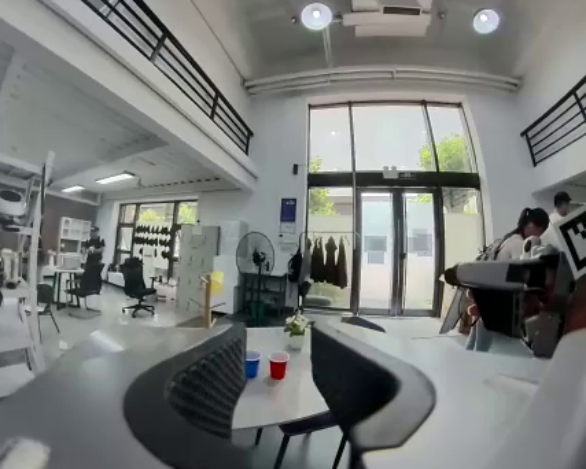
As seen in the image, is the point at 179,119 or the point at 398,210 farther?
the point at 398,210

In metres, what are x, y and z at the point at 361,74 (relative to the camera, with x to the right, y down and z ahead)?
(1.486, -3.341, 3.553)

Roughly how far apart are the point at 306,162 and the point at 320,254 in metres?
1.832

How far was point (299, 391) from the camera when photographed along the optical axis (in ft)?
1.851

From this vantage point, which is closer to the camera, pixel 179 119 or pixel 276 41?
pixel 179 119

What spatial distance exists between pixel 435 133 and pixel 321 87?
272.1cm

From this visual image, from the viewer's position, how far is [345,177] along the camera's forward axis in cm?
395.5

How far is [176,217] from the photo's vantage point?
4.769 metres

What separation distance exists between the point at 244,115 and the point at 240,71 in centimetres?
99.0

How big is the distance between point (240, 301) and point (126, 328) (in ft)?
9.496

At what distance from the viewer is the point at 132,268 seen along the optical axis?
11.562ft

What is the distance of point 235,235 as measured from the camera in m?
3.704

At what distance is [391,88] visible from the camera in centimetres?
367.1

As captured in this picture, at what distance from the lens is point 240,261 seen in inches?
145.39

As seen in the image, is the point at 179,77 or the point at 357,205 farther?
the point at 357,205

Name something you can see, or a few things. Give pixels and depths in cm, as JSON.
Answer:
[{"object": "blue cup", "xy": [251, 364], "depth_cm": 61.4}]

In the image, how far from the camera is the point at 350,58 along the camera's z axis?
11.774 feet

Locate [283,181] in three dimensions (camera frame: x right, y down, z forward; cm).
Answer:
(-18.7, -104.4, 397.2)
